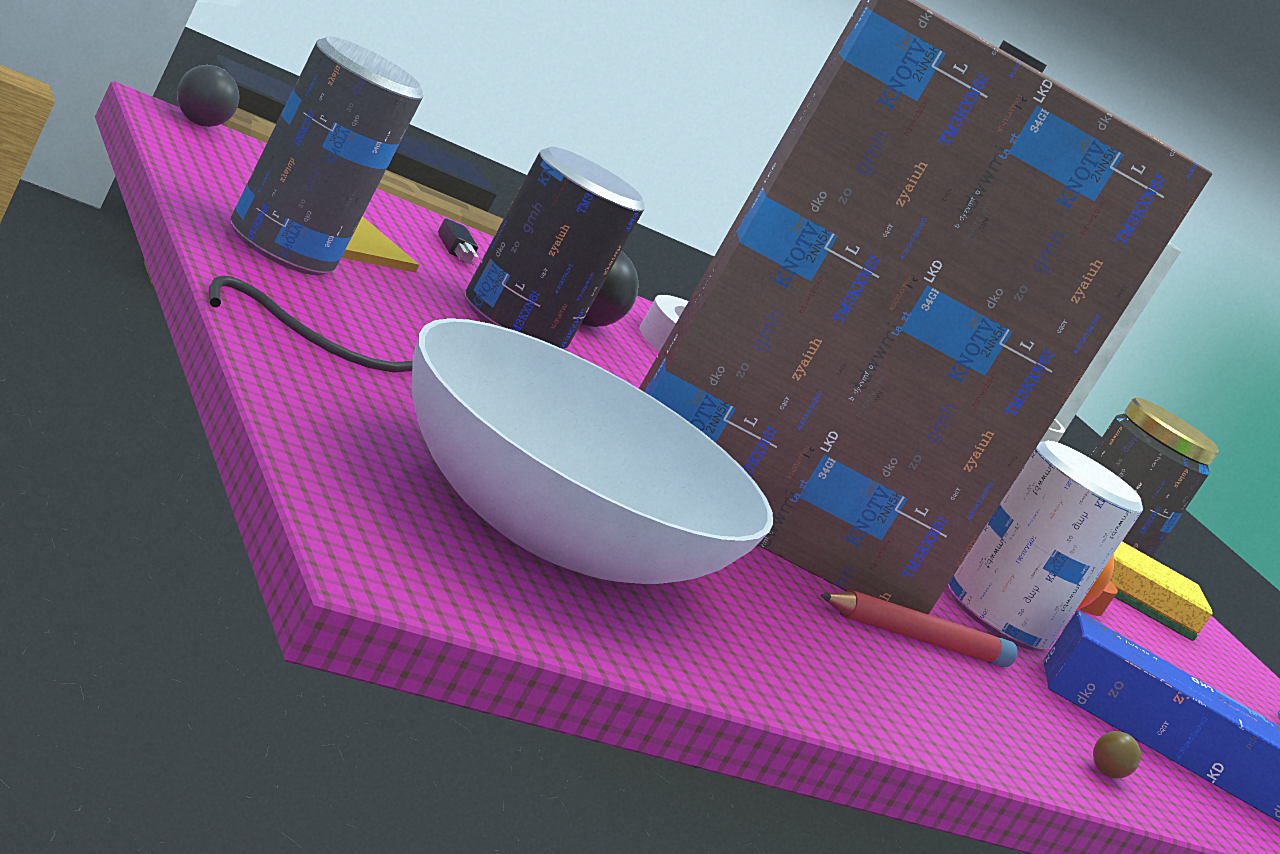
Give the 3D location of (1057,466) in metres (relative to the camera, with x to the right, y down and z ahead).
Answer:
(0.246, 0.023, 1.132)

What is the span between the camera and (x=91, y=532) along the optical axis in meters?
2.587

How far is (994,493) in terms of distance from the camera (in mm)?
1062

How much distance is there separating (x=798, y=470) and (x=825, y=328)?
0.269 ft

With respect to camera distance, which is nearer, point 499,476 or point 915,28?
point 499,476

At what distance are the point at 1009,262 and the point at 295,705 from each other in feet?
5.353

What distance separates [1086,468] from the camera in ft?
3.784

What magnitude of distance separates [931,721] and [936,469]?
156 millimetres

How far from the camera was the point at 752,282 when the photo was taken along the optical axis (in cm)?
102.6

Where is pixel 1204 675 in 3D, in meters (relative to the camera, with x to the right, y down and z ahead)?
(0.389, 0.171, 1.322)

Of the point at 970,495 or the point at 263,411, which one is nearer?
the point at 263,411

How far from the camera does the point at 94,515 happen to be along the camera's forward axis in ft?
8.642

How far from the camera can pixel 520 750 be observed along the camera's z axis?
2.661m

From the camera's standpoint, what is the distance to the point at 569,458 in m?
0.992

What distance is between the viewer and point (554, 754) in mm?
2702

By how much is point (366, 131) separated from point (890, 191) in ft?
0.950

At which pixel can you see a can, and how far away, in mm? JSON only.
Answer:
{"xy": [326, 156], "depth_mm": 1059}

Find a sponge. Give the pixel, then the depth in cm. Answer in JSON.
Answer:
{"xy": [1159, 592], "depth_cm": 138.3}

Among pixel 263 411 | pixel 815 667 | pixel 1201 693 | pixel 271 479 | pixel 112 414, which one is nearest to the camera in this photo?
pixel 271 479
